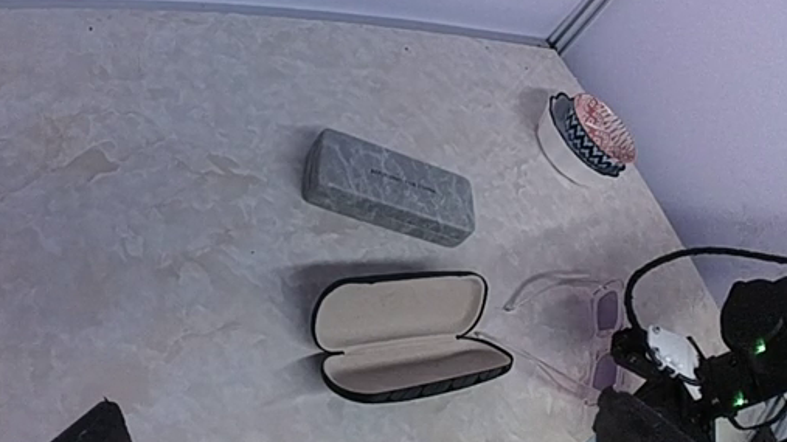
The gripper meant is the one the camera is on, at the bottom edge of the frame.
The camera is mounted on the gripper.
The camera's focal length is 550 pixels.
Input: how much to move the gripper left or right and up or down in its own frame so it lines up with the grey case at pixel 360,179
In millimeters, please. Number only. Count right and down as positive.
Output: [4, 132]
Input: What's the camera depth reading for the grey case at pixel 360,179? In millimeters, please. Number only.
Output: 472
